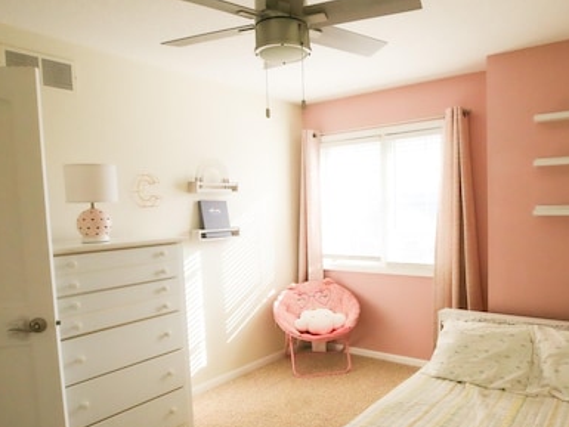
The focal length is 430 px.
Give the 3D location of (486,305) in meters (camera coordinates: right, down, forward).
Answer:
(1.60, 0.72, 3.19)

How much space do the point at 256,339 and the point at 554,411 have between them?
2.60 m

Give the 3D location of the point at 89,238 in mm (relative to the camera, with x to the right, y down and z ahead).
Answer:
(-1097, 156, 2630)

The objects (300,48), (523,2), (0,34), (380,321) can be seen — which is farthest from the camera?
(380,321)

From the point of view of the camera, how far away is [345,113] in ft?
13.5

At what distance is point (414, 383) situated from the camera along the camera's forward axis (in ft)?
7.59

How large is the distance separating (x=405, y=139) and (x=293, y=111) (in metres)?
1.20

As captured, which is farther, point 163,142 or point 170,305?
point 163,142

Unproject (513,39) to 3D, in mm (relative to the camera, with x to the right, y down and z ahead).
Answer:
(1457, -1100, 2661)

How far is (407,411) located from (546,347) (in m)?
0.95

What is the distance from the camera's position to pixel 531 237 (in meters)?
2.78

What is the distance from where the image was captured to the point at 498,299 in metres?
2.93

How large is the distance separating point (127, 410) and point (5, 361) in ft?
2.36

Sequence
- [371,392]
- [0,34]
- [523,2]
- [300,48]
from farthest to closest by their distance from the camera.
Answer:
1. [371,392]
2. [0,34]
3. [523,2]
4. [300,48]

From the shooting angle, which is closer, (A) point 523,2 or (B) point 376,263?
(A) point 523,2

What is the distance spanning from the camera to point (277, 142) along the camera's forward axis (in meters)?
4.22

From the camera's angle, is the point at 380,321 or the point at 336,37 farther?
the point at 380,321

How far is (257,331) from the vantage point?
3.98m

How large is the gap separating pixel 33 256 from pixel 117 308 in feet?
1.93

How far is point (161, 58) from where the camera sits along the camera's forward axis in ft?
10.4

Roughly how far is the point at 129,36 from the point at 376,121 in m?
2.09

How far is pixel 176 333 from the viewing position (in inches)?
110

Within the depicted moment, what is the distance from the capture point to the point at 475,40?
106 inches
